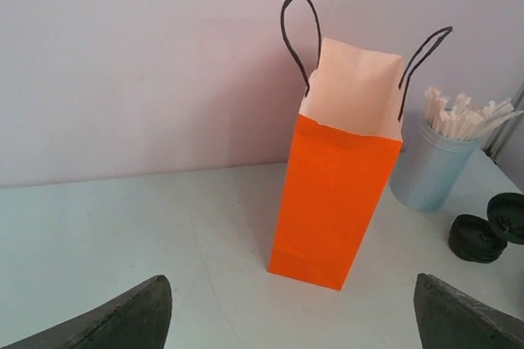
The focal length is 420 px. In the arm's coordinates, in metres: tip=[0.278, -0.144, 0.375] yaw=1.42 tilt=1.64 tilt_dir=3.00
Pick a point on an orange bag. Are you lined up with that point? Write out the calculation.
Orange bag: at (334, 208)
Going straight down, the gripper lands: below the picture
Error right in the picture: about 0.084 m
Error up in the picture: about 0.272 m
Picture right, in the arm's axes = (cos(yaw), sin(yaw)) = (cos(1.42), sin(1.42)) = (0.150, 0.989)
Picture up, in the arm's axes = (-sin(yaw), cos(yaw)) = (-0.989, 0.150)
Move = error right * picture right + error up * picture up = 0.084 * (0.150, 0.989) + 0.272 * (-0.989, 0.150) = (-0.256, 0.124) m
New position = tip + move = (0.278, -0.144) + (-0.256, 0.124) = (0.022, -0.020) m
Length of the move = sqrt((-0.256)^2 + 0.124^2) = 0.284 m
Lined up (within 0.02 m)? 0.284 >= 0.02, so no
